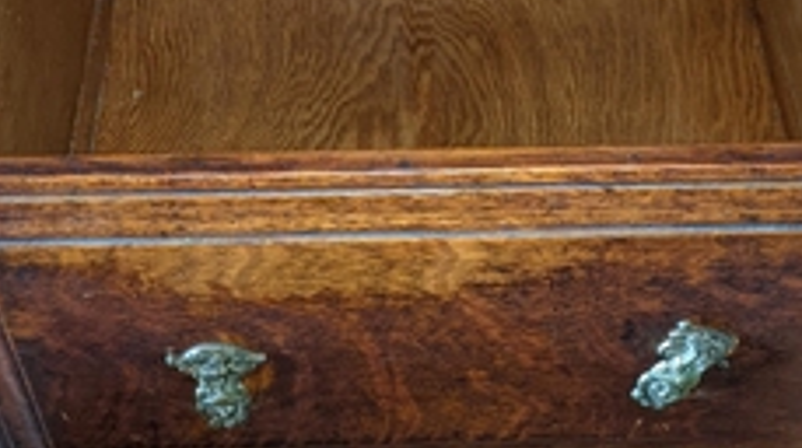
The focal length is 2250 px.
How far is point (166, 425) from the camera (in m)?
1.108
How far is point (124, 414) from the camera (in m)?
1.098
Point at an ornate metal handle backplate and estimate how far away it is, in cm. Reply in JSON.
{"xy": [681, 365], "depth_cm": 106.2}
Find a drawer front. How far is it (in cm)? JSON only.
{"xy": [439, 334], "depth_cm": 106.0}
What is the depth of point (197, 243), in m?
1.001
